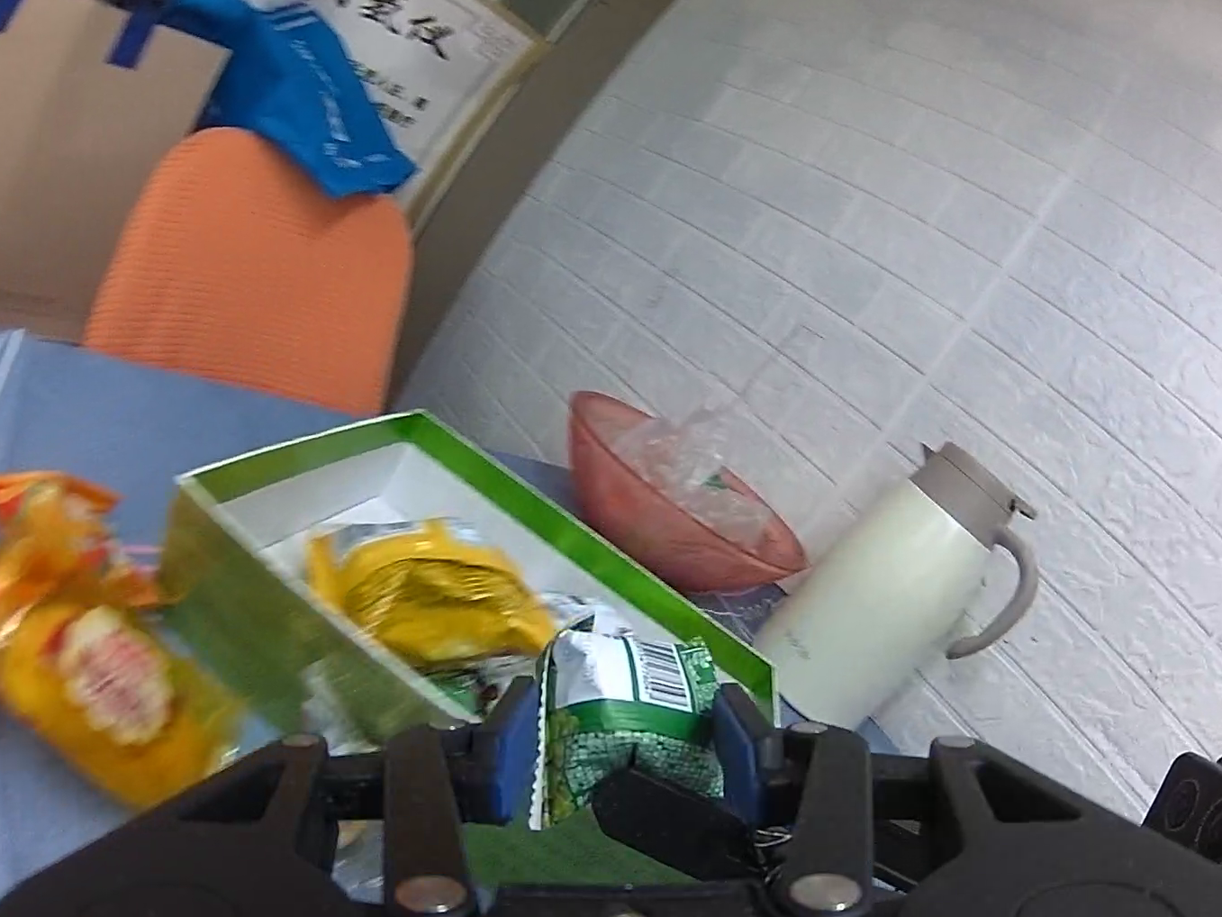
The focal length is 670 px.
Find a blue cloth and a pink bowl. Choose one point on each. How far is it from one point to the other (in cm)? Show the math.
Blue cloth: at (288, 83), depth ≈ 48.7 cm
Pink bowl: at (644, 522), depth ≈ 50.6 cm
Difference in the image plane ≈ 56.5 cm
Depth difference = 50.6 - 48.7 = 1.9 cm
Straight-line distance = √(difference in the image plane² + depth difference²) = √(56.5² + 1.9²) = 56.5 cm
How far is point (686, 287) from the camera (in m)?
0.80
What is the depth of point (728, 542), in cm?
48.9
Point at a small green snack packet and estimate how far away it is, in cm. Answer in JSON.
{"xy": [623, 701], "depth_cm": 14.3}
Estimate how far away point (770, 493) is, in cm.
71.0
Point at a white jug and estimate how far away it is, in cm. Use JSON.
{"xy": [883, 599], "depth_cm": 50.3}
